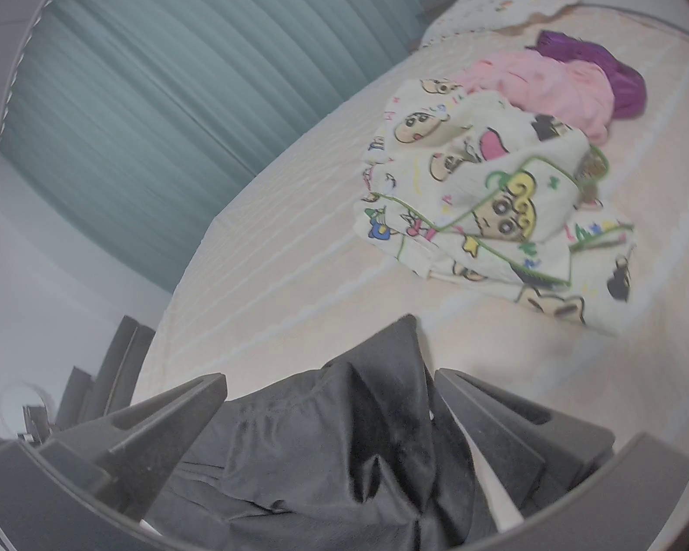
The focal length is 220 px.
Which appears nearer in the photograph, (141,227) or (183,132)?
(183,132)

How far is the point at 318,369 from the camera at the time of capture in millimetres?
187

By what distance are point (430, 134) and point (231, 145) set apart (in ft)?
5.124

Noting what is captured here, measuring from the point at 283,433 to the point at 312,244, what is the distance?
0.809 feet

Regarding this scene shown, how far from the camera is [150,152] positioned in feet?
3.760

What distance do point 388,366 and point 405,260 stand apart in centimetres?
9.6

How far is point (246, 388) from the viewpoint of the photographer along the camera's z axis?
242 millimetres

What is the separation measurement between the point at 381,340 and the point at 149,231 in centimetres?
231.2

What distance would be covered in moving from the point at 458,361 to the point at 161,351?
2.463ft

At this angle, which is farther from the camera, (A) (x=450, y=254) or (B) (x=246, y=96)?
(B) (x=246, y=96)

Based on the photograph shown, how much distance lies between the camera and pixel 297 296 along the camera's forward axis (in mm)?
284

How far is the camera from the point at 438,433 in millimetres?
117

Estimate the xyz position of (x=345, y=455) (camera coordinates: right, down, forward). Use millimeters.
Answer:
(3, 114, 122)

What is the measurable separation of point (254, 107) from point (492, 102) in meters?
1.523

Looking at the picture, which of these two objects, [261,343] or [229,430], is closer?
[229,430]

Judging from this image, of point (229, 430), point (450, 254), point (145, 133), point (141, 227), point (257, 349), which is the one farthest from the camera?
point (141, 227)

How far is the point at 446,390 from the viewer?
8.2 cm

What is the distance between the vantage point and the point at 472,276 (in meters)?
0.152

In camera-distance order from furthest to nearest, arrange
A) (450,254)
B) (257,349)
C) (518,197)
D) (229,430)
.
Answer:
1. (257,349)
2. (229,430)
3. (450,254)
4. (518,197)

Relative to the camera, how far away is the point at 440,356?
0.149 metres

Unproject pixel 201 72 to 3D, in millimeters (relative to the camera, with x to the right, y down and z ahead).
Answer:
(-852, -1236, 895)

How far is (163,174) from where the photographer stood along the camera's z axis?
1.289 m

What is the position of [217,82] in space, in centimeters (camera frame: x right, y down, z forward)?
(-75.9, -118.5, 96.5)
